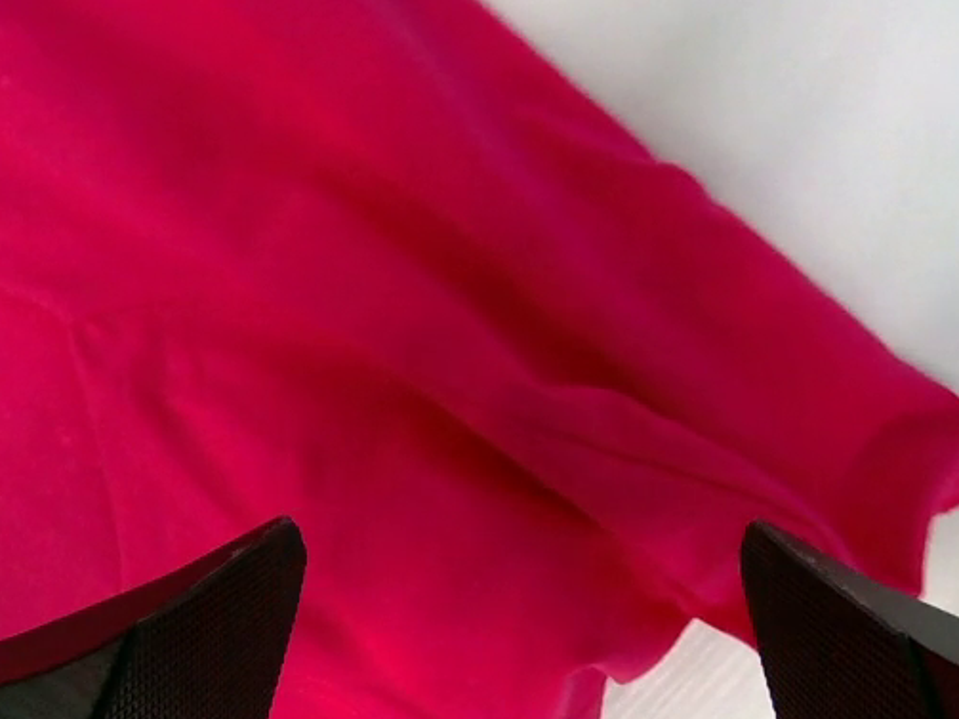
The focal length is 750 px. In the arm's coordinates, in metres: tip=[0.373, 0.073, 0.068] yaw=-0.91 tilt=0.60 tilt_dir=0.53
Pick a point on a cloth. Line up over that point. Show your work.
Cloth: pixel (309, 258)
Spot straight below the gripper: (504, 471)
Error right in the image ~ -0.046 m
Error up in the image ~ 0.053 m
Image right, in the arm's axes = (cos(yaw), sin(yaw)) = (cos(-0.91), sin(-0.91)) = (0.614, -0.790)
Image up, in the arm's axes = (-sin(yaw), cos(yaw)) = (0.790, 0.614)
Move = error right * image right + error up * image up = -0.046 * (0.614, -0.790) + 0.053 * (0.790, 0.614) = (0.014, 0.069) m
Target = tip + move = (0.373, 0.073) + (0.014, 0.069) = (0.387, 0.142) m
Distance to move = sqrt(0.014**2 + 0.069**2) = 0.070 m
Already lined up (within 0.02 m)? 0.070 >= 0.02, so no
